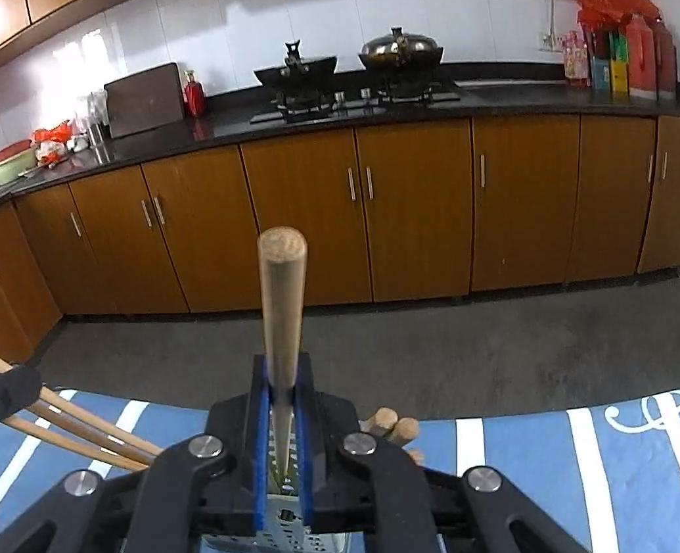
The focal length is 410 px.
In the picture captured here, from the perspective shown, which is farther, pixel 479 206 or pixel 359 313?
pixel 359 313

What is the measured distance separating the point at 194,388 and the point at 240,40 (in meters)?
1.47

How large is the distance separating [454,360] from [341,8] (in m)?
1.47

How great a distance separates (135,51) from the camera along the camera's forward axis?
60.77 inches

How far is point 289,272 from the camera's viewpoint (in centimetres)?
6.9

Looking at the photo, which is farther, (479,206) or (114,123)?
(114,123)

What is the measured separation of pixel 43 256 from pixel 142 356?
70.7 centimetres

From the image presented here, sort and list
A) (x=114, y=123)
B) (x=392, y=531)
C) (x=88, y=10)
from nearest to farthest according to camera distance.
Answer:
(x=392, y=531) → (x=88, y=10) → (x=114, y=123)

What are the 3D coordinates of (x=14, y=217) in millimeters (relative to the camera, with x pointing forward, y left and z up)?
(1375, 1454, 264)

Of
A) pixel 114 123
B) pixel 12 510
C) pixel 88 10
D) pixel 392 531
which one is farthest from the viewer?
pixel 114 123

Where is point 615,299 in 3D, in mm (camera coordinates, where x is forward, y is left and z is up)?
(1418, -1175, -101)

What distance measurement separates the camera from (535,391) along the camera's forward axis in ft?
3.76

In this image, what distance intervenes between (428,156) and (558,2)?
1148mm

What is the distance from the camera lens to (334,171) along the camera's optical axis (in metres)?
1.28

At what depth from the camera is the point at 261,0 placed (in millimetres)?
1439

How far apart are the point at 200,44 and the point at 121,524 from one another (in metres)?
1.94

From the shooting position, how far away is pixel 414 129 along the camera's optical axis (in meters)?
1.20

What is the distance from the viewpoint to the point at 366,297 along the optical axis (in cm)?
154.7

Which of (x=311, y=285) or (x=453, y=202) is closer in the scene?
(x=453, y=202)

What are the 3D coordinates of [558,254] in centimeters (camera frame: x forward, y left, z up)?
(140.4, -85.2, 7.8)

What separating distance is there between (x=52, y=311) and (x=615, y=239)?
2551 mm

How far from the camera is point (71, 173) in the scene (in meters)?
1.31

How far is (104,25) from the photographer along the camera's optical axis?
1460 mm
